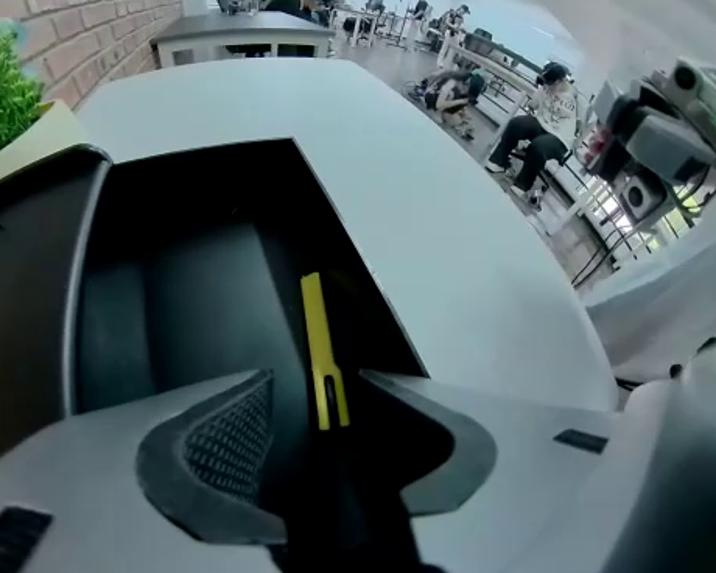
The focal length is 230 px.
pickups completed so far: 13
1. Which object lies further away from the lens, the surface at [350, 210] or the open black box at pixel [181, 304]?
The surface at [350, 210] is deeper.
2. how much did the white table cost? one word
unknown
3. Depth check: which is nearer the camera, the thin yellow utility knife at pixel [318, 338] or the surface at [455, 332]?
It looks like the thin yellow utility knife at pixel [318, 338] is nearer.
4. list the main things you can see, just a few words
gripper, yellow tool, dark box, white table, brick wall, green plant, people
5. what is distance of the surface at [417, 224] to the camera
Maybe 21.3 cm.
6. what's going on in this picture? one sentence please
a gripper is reaching toward a thin yellow object in a dark open compartment on a white table, with people and other tables in the background.
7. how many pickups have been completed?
13 pickups
